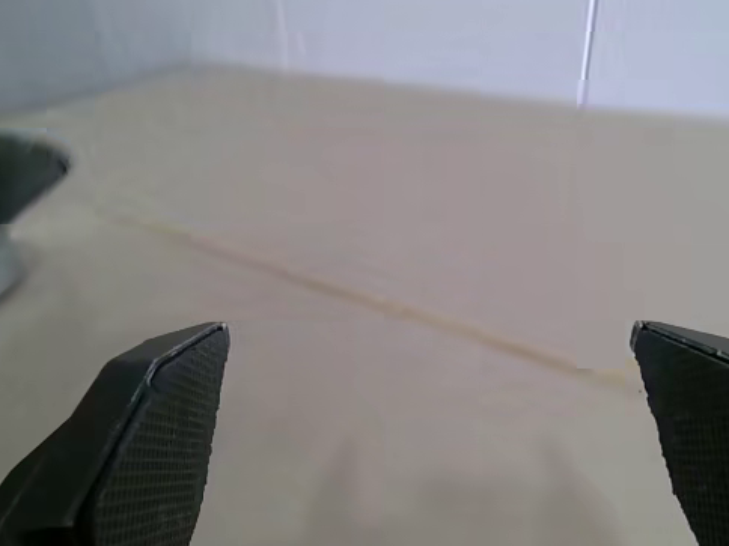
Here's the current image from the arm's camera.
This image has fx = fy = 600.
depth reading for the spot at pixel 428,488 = 20.6 cm
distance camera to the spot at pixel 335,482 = 21.3 cm
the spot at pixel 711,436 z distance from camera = 7.8 cm
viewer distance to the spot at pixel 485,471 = 20.7 cm
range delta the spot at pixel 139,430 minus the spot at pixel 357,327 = -22.3 cm
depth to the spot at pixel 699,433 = 8.1 cm
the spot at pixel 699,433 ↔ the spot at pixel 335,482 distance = 15.4 cm
